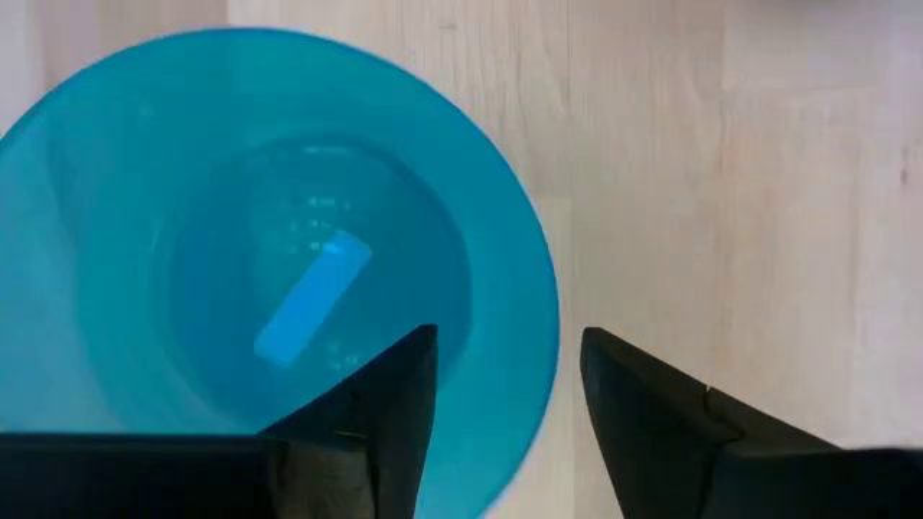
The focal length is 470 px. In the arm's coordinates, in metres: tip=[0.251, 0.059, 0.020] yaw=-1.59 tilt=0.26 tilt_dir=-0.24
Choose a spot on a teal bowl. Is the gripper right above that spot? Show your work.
Teal bowl: pixel (276, 260)
Spot straight below the gripper: (493, 316)
Offset right in the picture ≈ -0.063 m
Offset up in the picture ≈ 0.018 m
Picture right, in the arm's axes = (cos(yaw), sin(yaw)) = (cos(-1.59), sin(-1.59)) = (-0.019, -1.000)
Picture up, in the arm's axes = (-sin(yaw), cos(yaw)) = (1.000, -0.019)
Move = offset right * picture right + offset up * picture up = -0.063 * (-0.019, -1.000) + 0.018 * (1.000, -0.019) = (0.019, 0.063) m
New position = tip + move = (0.251, 0.059) + (0.019, 0.063) = (0.270, 0.122) m
Length of the move = sqrt(0.019^2 + 0.063^2) = 0.066 m
Lined up (within 0.02 m)? 0.066 >= 0.02, so no
